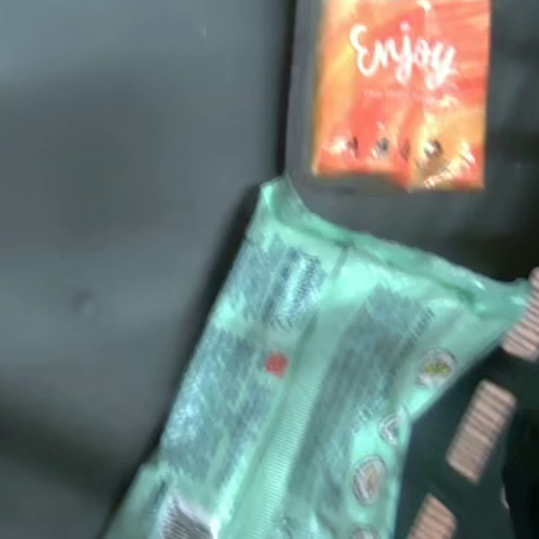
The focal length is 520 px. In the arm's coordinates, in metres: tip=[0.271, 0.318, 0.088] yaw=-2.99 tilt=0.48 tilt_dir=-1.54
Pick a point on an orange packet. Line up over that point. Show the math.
Orange packet: at (399, 69)
Where the gripper would land: (207, 380)
Offset right in the picture ≈ 0.049 m
Offset up in the picture ≈ 0.083 m
Picture right, in the arm's axes = (cos(yaw), sin(yaw)) = (cos(-2.99), sin(-2.99)) = (-0.989, -0.151)
Picture up, in the arm's axes = (-sin(yaw), cos(yaw)) = (0.151, -0.989)
Move = offset right × picture right + offset up × picture up = 0.049 × (-0.989, -0.151) + 0.083 × (0.151, -0.989) = (-0.036, -0.089) m
Target = tip + move = (0.271, 0.318) + (-0.036, -0.089) = (0.235, 0.229) m
Distance to move = √((-0.036)² + (-0.089)²) = 0.096 m
Lined up already (within 0.02 m)? 0.096 ≥ 0.02, so no
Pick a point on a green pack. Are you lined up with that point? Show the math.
Green pack: at (307, 378)
Where the gripper would land: (207, 380)
Offset right in the picture ≈ 0.027 m
Offset up in the picture ≈ 0.002 m
Picture right, in the arm's axes = (cos(yaw), sin(yaw)) = (cos(-2.99), sin(-2.99)) = (-0.989, -0.151)
Picture up, in the arm's axes = (-sin(yaw), cos(yaw)) = (0.151, -0.989)
Move = offset right × picture right + offset up × picture up = 0.027 × (-0.989, -0.151) + 0.002 × (0.151, -0.989) = (-0.026, -0.006) m
Target = tip + move = (0.271, 0.318) + (-0.026, -0.006) = (0.245, 0.312) m
Distance to move = √((-0.026)² + (-0.006)²) = 0.027 m
Lined up (within 0.02 m)? 0.027 ≥ 0.02, so no
